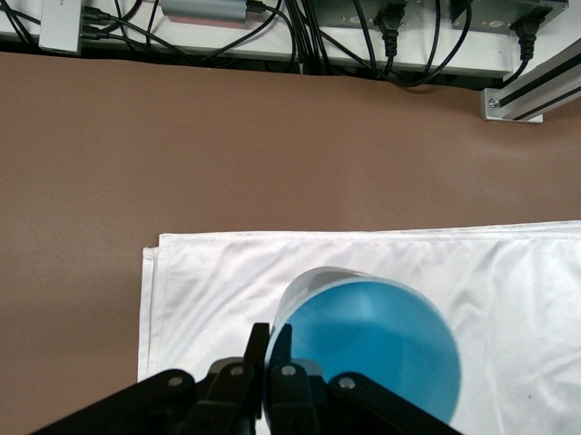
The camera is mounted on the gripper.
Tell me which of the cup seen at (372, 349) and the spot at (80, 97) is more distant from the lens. spot at (80, 97)
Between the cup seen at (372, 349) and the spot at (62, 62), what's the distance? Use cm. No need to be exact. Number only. 42
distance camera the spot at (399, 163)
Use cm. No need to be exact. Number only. 42
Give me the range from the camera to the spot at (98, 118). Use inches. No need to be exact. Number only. 15
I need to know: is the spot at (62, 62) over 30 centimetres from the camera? yep
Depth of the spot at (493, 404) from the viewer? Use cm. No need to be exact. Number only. 41
